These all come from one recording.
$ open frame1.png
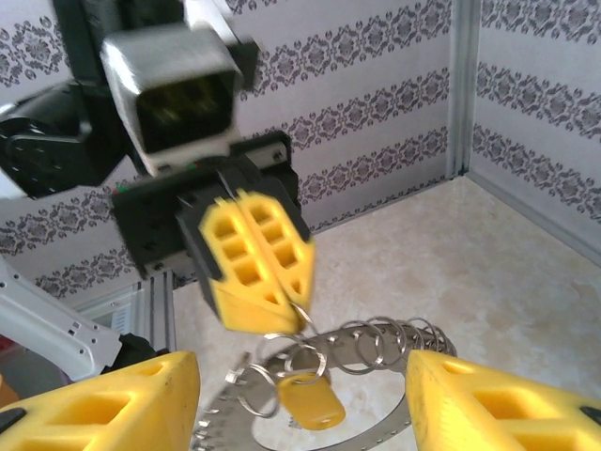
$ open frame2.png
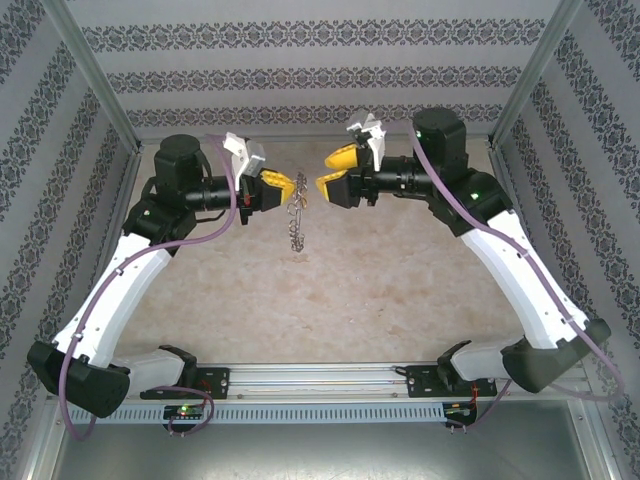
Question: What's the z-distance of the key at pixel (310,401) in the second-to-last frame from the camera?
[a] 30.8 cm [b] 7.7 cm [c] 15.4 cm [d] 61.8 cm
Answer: c

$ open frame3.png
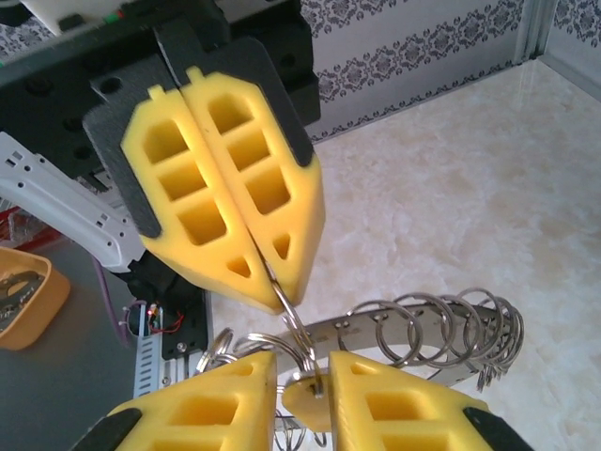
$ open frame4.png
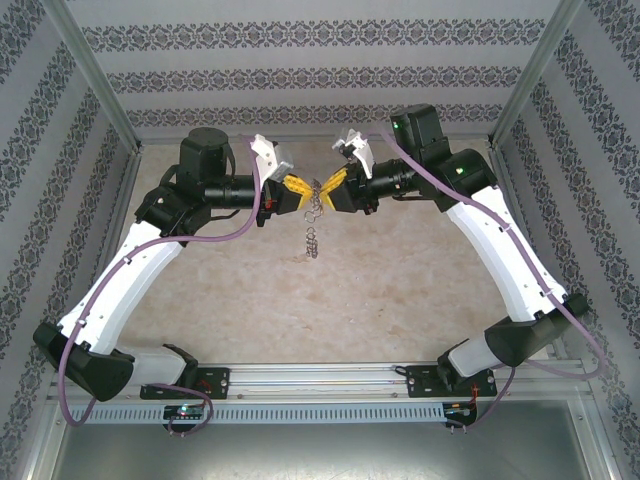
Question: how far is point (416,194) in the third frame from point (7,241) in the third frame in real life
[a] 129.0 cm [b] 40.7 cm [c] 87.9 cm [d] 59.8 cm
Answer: c

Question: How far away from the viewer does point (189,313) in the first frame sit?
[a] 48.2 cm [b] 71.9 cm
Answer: b

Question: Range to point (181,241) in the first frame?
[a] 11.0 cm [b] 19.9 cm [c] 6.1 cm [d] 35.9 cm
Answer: b

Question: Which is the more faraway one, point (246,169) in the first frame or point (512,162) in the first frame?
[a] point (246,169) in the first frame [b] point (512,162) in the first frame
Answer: b

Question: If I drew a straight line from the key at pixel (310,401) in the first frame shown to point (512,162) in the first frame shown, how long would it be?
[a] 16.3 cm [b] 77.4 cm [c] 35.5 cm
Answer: b

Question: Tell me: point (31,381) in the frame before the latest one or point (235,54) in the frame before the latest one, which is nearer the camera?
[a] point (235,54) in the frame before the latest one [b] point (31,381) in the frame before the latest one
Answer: a

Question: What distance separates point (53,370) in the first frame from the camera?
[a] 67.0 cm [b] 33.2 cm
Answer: a

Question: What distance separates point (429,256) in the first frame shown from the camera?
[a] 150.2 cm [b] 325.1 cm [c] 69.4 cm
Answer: c

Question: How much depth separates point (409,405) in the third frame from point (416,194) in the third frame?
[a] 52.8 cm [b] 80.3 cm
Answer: a

